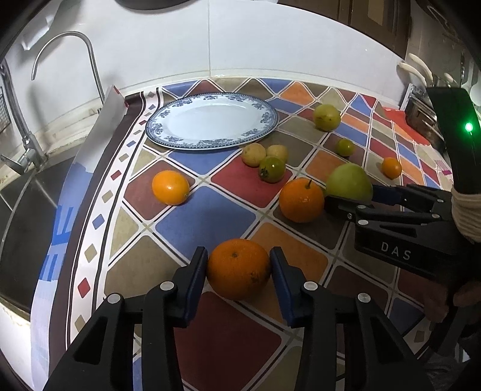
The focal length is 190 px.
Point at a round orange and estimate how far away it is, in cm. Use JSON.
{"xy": [238, 268], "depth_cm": 9.7}
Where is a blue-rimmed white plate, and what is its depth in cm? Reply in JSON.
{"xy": [212, 120], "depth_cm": 28.0}
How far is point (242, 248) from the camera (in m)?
0.107
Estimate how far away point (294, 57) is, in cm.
33.3
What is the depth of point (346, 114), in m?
0.351
